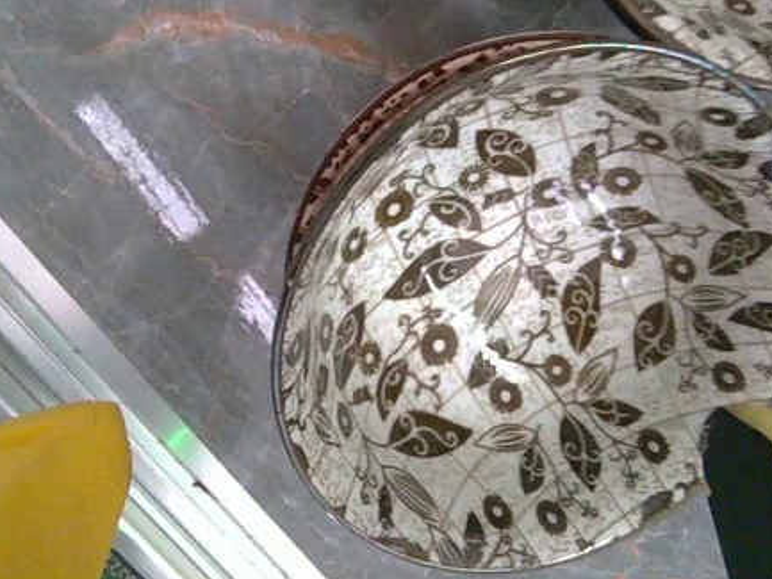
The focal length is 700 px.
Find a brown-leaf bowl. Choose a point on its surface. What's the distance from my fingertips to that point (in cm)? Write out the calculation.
Where the fingertips would meet: pixel (410, 444), depth ≈ 9.4 cm
Brown-leaf bowl: pixel (544, 310), depth ≈ 18.9 cm
Forward = object depth - fingertip depth = 18.9 - 9.4 = 9.5 cm
Right of the fingertips ≈ 3.7 cm
Down from the fingertips ≈ -0.1 cm
Distance = √(forward² + right² + down²) = √(9.5² + 3.7² + (-0.1)²) = 10.2 cm
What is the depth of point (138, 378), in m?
0.223
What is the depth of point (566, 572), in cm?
25.5
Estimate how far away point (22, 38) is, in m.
0.192
